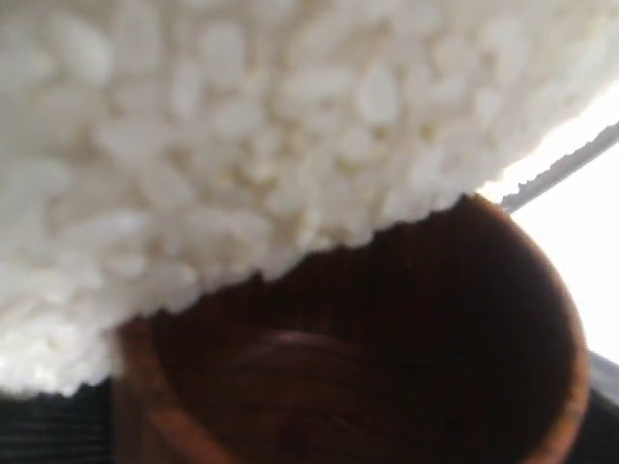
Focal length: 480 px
**distance from camera to the spot at (501, 262)? I need it in cm. Round it. Spell it out.**
Ten centimetres

**distance from camera to the spot at (481, 274)? I need it in cm. Round it. Spell it out.**
Ten centimetres

**distance from camera to the spot at (614, 252)? I need it in cm. Round it. Spell it out.**
Forty-two centimetres

